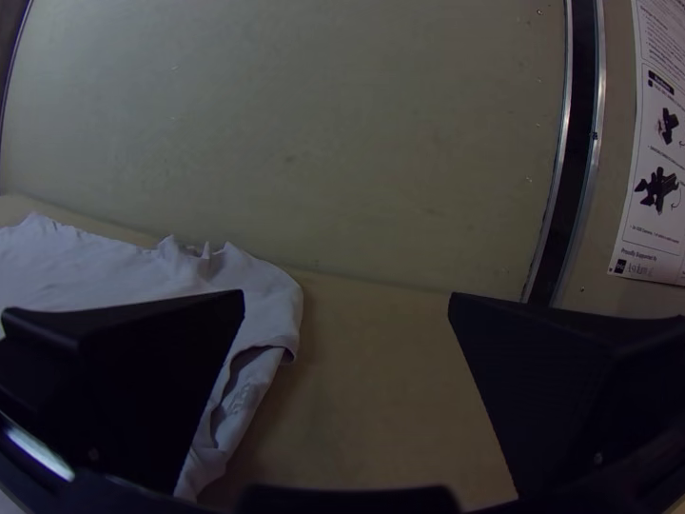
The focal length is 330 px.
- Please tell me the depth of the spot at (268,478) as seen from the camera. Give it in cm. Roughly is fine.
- 18 centimeters
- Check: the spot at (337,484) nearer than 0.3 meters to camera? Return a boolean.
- true
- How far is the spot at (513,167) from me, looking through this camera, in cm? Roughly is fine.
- 52 centimeters
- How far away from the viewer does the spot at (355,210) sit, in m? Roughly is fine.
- 0.56 meters
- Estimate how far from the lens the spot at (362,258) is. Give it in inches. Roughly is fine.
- 23 inches
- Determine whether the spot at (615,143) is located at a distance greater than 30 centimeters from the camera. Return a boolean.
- true
